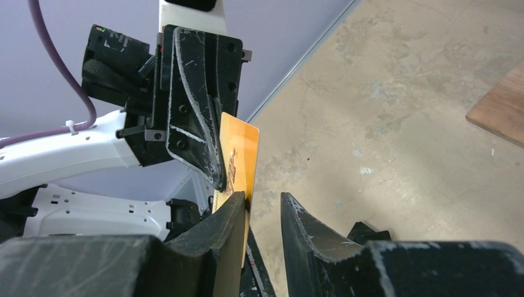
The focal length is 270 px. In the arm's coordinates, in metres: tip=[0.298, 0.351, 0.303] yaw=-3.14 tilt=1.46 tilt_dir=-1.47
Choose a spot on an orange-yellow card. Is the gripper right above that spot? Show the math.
Orange-yellow card: at (239, 133)
Spot straight below the gripper: (419, 274)
Gap right in the picture ≈ -0.001 m
Gap up in the picture ≈ 0.035 m
Picture right, in the arm's axes = (cos(yaw), sin(yaw)) = (cos(-3.14), sin(-3.14)) = (-1.000, -0.002)
Picture up, in the arm's axes = (-sin(yaw), cos(yaw)) = (0.002, -1.000)
Move = gap right × picture right + gap up × picture up = -0.001 × (-1.000, -0.002) + 0.035 × (0.002, -1.000) = (0.001, -0.035) m
New position = tip + move = (0.298, 0.351) + (0.001, -0.035) = (0.299, 0.316) m
Distance to move = √(0.001² + (-0.035)²) = 0.035 m
Lined up (within 0.02 m)? 0.035 ≥ 0.02, so no
